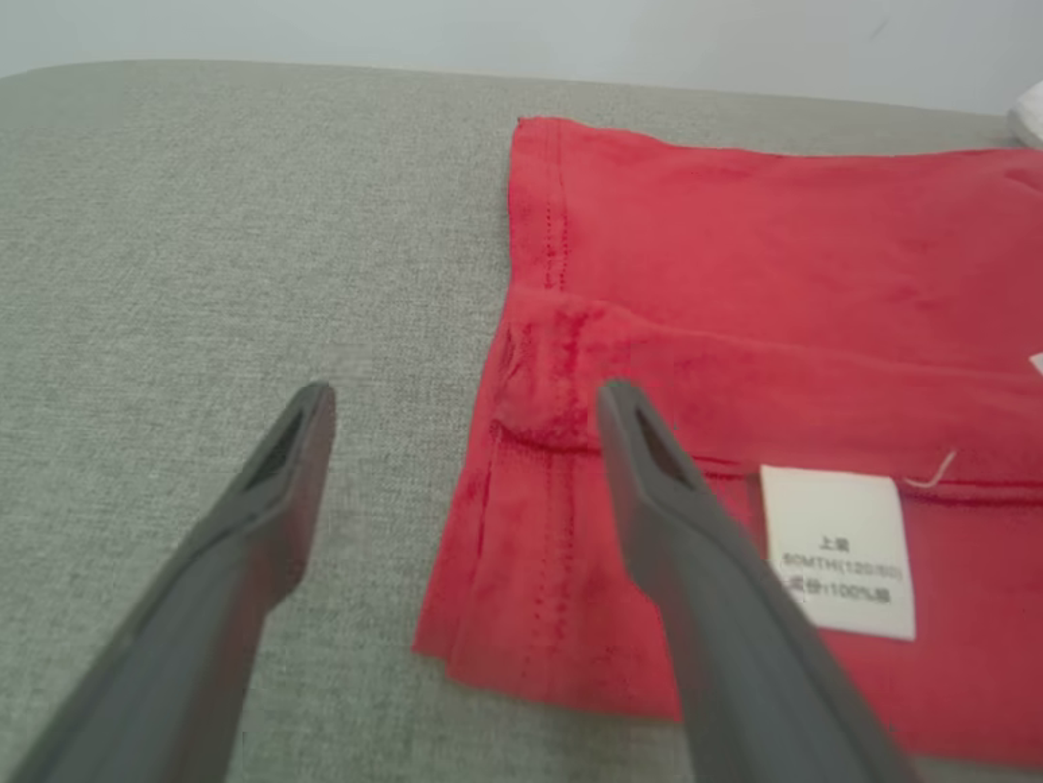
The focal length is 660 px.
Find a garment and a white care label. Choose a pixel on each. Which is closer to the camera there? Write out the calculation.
Garment: at (958, 322), depth ≈ 18.1 cm
White care label: at (832, 511), depth ≈ 13.3 cm
Compare the depths: 13.3 < 18.1
Closer: white care label
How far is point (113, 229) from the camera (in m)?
0.22
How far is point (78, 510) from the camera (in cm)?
14.4
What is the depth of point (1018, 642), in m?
0.12
